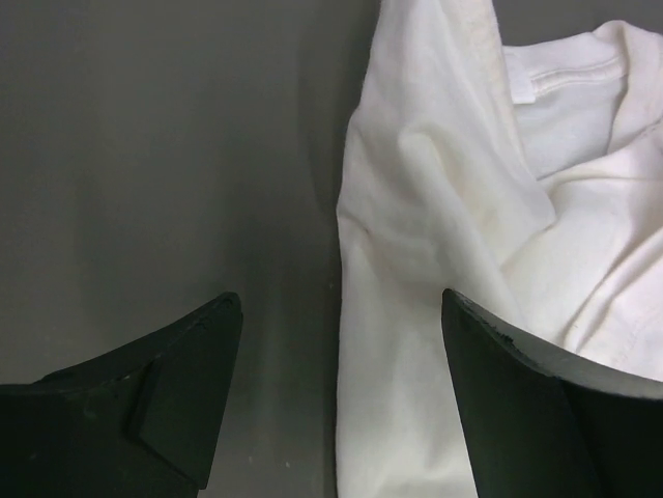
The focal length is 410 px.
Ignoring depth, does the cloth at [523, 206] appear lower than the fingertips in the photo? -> no
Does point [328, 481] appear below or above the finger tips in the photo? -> below
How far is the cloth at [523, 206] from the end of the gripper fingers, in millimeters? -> 75 millimeters
